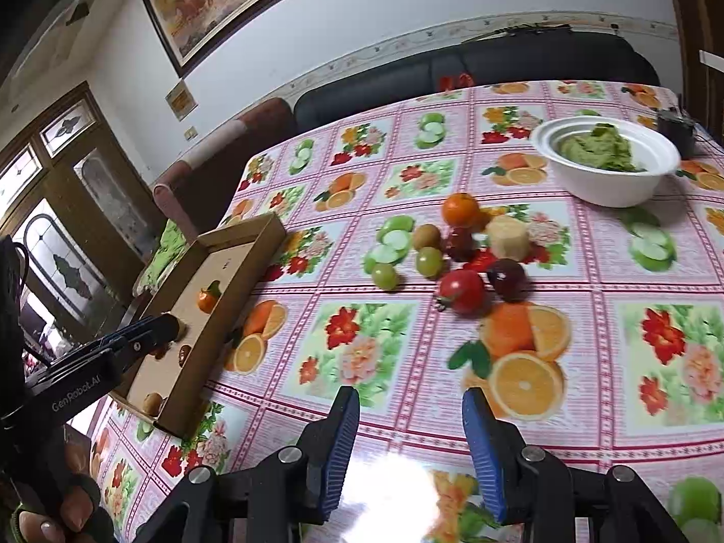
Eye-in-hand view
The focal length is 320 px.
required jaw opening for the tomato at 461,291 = 3.3 cm
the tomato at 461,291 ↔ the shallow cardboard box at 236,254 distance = 36.4 cm
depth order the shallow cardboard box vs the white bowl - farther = The shallow cardboard box
